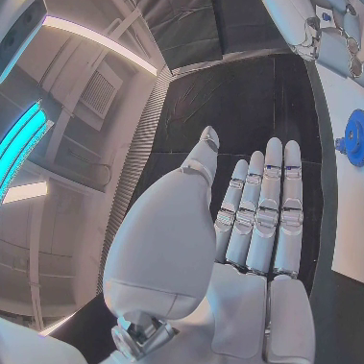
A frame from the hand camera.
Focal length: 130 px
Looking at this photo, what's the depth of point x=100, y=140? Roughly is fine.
about 6 feet

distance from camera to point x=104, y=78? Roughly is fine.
about 6 feet

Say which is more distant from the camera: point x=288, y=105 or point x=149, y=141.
point x=149, y=141

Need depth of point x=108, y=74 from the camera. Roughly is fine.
about 6 feet

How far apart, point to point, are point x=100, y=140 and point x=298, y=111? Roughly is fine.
about 8 feet

